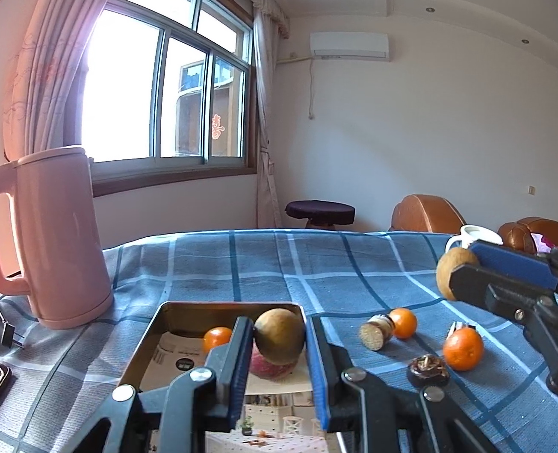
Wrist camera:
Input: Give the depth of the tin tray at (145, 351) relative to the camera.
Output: 0.188 m
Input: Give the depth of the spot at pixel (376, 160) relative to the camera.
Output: 2.361 m
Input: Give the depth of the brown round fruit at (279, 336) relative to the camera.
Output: 0.107 m
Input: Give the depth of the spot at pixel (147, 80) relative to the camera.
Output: 1.207 m
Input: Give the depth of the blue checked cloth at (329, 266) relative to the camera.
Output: 0.432 m
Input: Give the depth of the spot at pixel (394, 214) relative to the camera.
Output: 2.085 m
